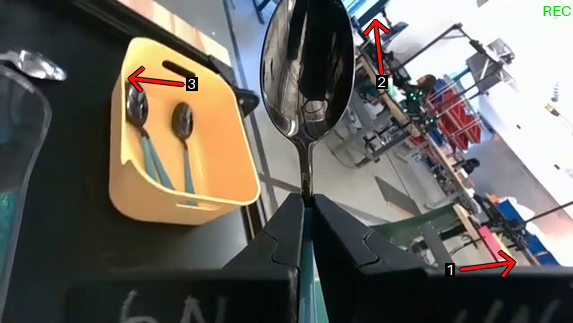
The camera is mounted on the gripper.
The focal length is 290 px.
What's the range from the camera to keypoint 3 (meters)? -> From the lens, keypoint 3 is about 0.35 meters away.
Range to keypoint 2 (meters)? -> Measured from the camera, keypoint 2 is 4.30 meters away.
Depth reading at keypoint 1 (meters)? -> The estimated depth of keypoint 1 from the camera is 2.35 meters.
